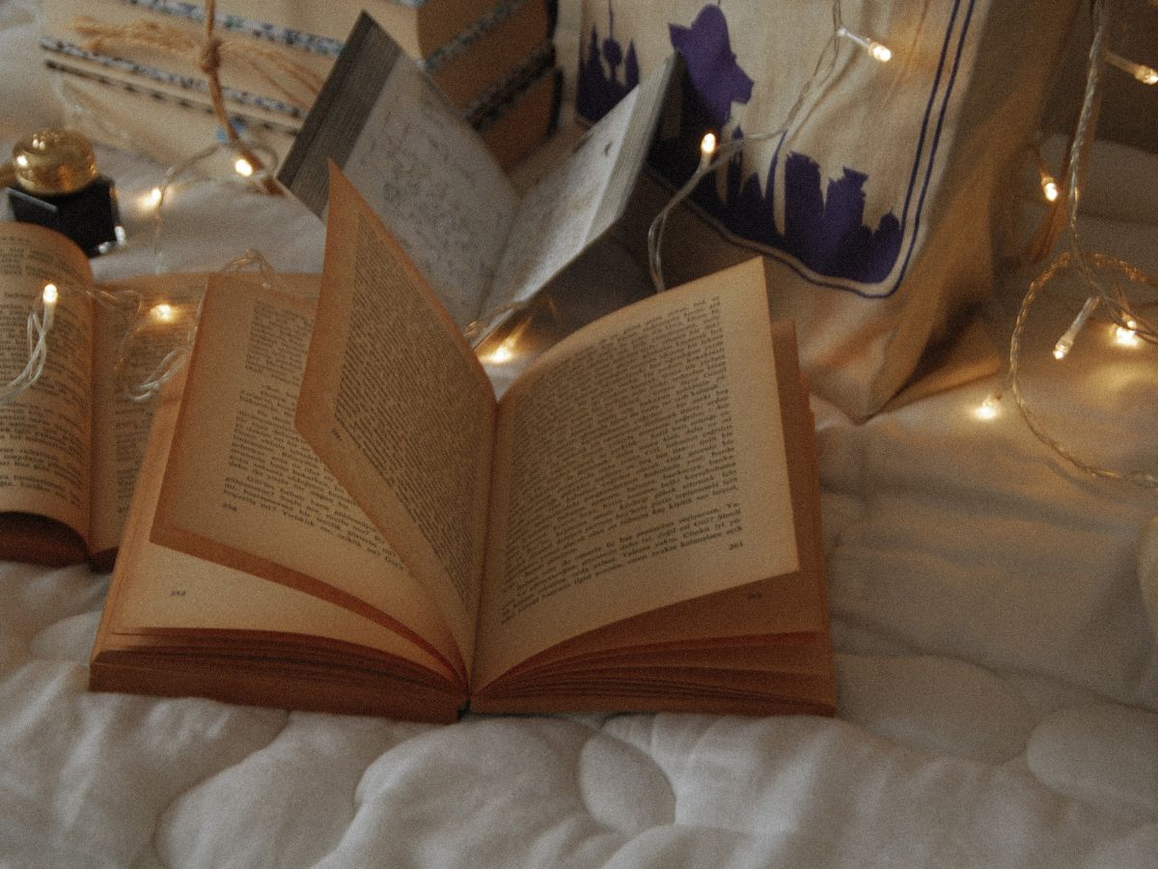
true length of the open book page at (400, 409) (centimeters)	17.4
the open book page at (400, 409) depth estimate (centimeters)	58.5
